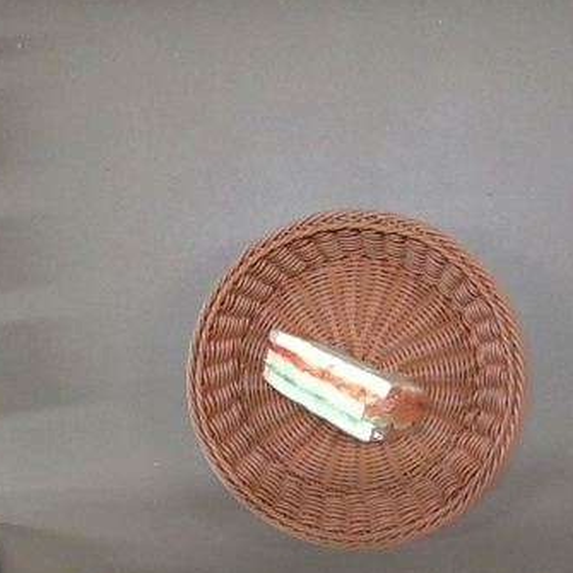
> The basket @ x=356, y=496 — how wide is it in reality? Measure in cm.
29.2 cm
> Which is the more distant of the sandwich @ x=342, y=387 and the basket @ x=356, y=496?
the basket
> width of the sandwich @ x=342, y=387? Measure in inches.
2.2 in
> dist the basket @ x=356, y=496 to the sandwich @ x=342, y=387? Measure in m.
0.144 m
